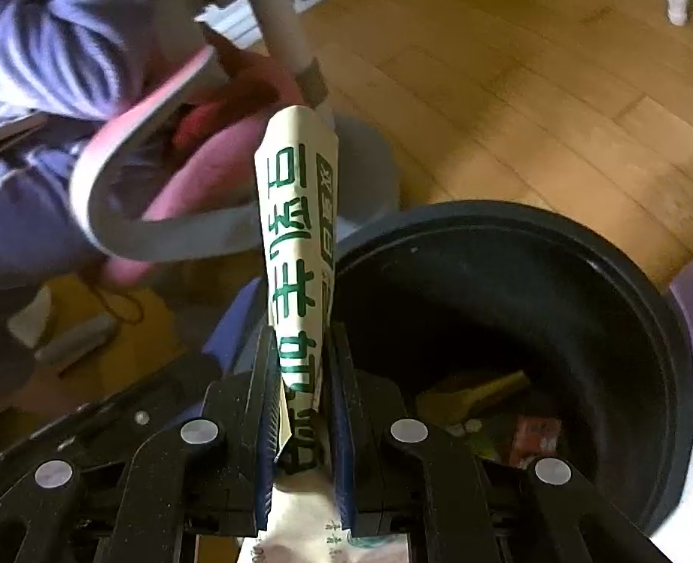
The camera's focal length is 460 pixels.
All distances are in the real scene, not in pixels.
Query: What's the as-the-crow-flies distance from the spot at pixel (428, 94) to the spot at pixel (487, 203)?
Result: approximately 88.2 centimeters
Query: How far does the camera sit from the spot at pixel (428, 94)?
Result: approximately 107.7 centimeters
Query: Please give distance of the spot at pixel (405, 309) from the spot at pixel (371, 171).
Result: approximately 51.7 centimeters
Query: Estimate how far from the lens the spot at pixel (405, 309) is.
Result: approximately 38.8 centimeters
